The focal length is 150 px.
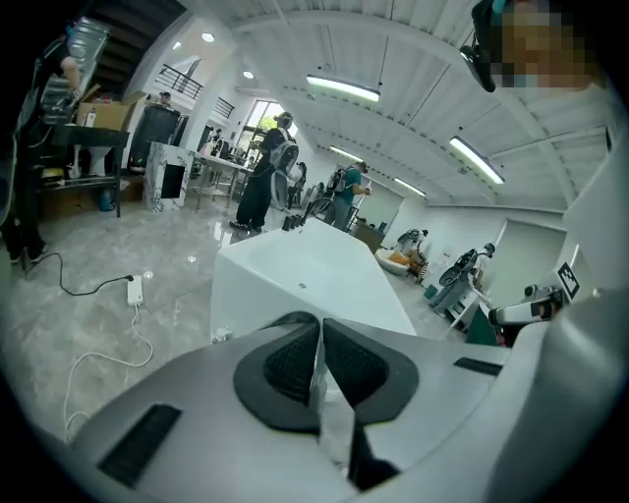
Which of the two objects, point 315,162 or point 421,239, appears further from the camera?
point 315,162

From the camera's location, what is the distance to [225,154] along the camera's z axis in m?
2.397

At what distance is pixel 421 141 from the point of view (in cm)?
218.9

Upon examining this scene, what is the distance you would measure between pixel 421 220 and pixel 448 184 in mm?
1549

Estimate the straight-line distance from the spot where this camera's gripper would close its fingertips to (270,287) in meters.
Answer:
0.336

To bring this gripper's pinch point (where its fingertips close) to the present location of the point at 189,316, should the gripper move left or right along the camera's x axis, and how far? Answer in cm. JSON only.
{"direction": "left", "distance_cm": 72.1}

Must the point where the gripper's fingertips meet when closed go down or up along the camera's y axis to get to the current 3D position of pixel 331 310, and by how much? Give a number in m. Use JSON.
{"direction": "down", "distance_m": 0.129}

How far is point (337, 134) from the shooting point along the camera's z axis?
381.5 cm

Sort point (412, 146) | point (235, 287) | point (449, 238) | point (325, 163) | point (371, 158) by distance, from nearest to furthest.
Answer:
1. point (235, 287)
2. point (412, 146)
3. point (449, 238)
4. point (371, 158)
5. point (325, 163)

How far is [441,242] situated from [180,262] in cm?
549.4

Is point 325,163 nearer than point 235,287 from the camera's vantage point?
No

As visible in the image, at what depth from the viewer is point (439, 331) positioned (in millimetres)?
1725

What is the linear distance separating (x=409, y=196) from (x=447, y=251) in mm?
2149

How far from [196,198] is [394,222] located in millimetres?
5358

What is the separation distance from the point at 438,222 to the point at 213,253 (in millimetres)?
5741

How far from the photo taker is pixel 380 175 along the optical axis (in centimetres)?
434.4

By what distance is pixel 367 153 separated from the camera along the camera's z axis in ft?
13.280

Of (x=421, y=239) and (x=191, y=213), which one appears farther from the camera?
(x=421, y=239)

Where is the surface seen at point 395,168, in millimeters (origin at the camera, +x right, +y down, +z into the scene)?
(2470, -2493, 3966)

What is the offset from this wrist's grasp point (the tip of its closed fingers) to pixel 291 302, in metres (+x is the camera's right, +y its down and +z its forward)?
(-0.078, 0.101, 0.303)

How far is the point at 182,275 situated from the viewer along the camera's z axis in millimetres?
842

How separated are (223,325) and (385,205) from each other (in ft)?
16.908

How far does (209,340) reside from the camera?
23.88 inches

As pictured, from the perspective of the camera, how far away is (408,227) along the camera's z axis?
4.609 meters

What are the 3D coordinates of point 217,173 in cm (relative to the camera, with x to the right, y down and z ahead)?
(-167.2, -128.9, 211.3)

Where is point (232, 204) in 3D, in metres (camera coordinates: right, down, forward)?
(-1.660, -0.878, 2.682)

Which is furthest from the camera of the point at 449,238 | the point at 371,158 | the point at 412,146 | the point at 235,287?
the point at 371,158
